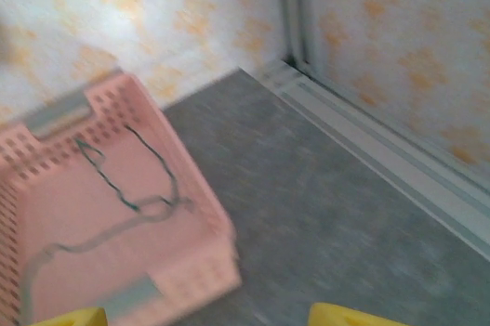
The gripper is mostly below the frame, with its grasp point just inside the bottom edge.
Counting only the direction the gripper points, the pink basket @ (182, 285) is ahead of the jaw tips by 139 mm.
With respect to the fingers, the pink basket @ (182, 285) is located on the left.
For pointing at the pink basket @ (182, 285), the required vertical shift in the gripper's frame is down.
